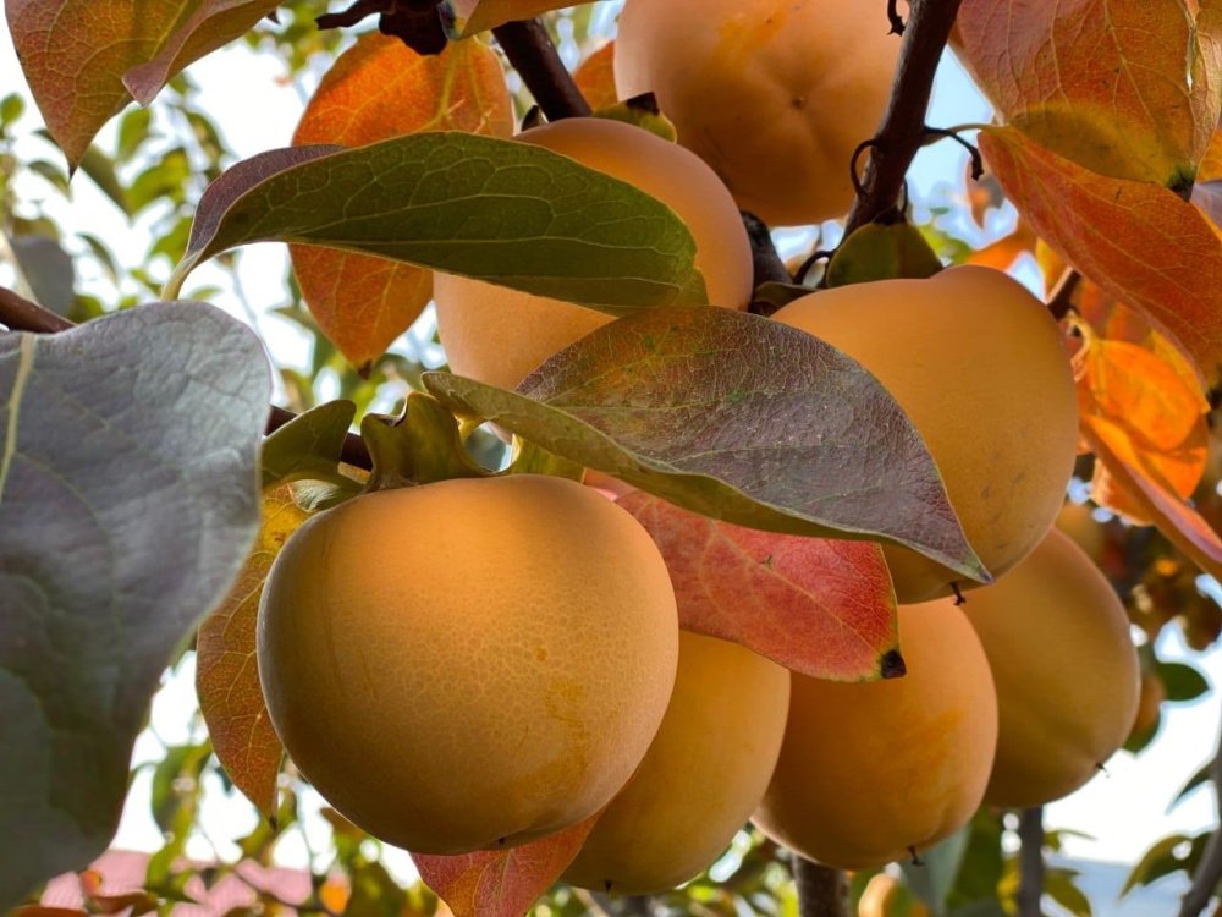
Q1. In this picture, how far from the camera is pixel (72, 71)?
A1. 0.451 m

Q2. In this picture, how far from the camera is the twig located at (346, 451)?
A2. 0.408 m

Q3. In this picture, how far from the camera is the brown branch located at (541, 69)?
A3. 0.519 m

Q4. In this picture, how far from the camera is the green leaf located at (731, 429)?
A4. 0.366 m

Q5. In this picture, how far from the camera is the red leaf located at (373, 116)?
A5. 0.555 m

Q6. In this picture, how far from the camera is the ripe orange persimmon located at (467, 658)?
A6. 0.359 m

